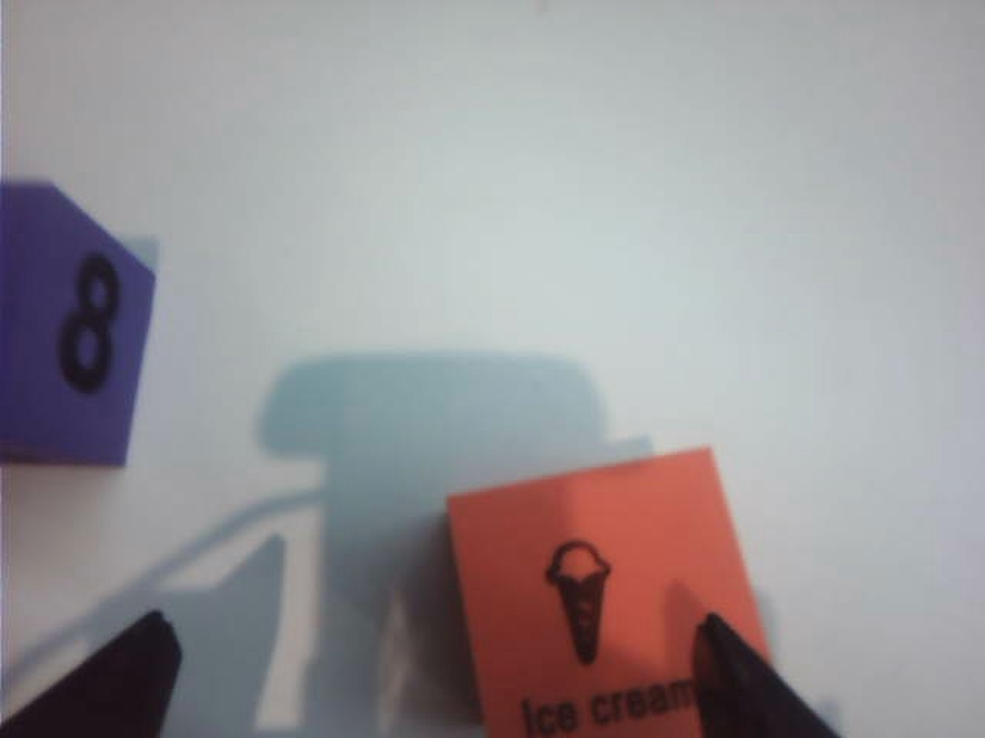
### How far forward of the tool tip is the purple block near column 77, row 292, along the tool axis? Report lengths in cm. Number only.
7.0

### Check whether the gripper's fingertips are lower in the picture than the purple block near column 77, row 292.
Yes

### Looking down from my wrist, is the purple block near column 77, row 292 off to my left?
Yes

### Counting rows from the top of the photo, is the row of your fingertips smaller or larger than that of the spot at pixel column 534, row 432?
Larger

